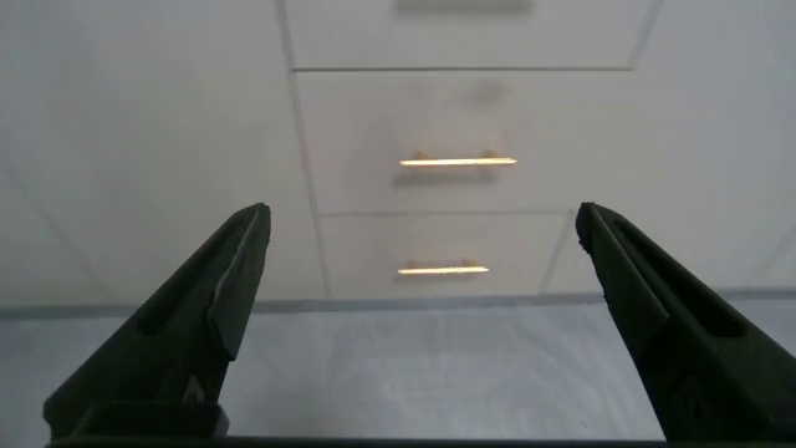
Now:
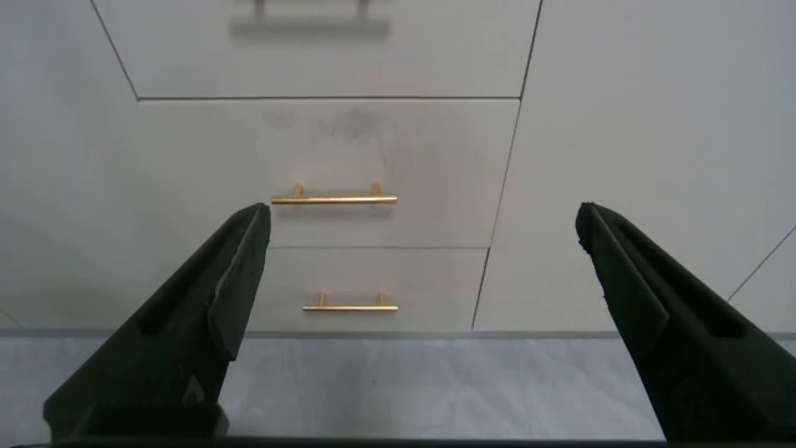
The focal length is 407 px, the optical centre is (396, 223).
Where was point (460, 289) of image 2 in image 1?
[541, 249]
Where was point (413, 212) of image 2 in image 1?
[517, 175]
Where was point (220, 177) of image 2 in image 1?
[355, 145]
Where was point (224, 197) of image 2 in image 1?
[353, 164]
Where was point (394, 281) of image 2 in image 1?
[485, 244]
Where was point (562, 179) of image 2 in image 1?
[650, 141]
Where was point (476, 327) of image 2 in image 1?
[551, 289]
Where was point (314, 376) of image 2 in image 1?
[401, 339]
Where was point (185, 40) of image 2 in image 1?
[359, 19]
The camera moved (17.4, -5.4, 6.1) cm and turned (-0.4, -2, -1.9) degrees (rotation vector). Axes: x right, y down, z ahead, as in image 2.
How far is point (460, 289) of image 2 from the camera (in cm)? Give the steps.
In image 1: (541, 249)
Lens distortion: small
Without the rotation = (541, 249) rotated by (0.4, 2, 1.9) degrees = (556, 252)
Shift in x = 556 - 460 = 96 px
Pixels from centre = 556 - 396 = 160 px
Depth = (focal length × move right - pixels from centre × move ahead) / shift = (407 × 17.4 - 160 × 6.1) / 96 = (7081.8 - 976) / 96 = 6105.8 / 96 = 63.6 cm
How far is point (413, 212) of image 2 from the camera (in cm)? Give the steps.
In image 1: (517, 175)
Lens distortion: small
Without the rotation = (517, 175) rotated by (0.4, 2, 1.9) degrees = (534, 176)
Shift in x = 534 - 413 = 121 px
Pixels from centre = 534 - 396 = 138 px
Depth = (focal length × move right - pixels from centre × move ahead) / shift = (407 × 17.4 - 138 × 6.1) / 121 = (7081.8 - 841.8) / 121 = 6240 / 121 = 51.6 cm
